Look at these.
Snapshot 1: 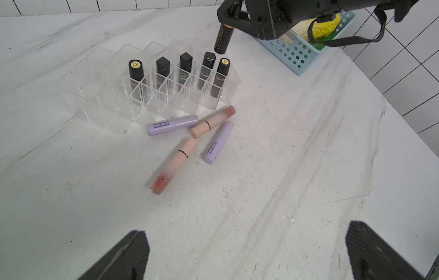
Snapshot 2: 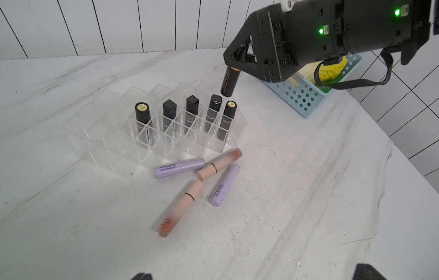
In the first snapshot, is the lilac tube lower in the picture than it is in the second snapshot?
no
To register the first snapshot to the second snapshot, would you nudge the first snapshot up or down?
down
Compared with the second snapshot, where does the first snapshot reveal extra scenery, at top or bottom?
bottom
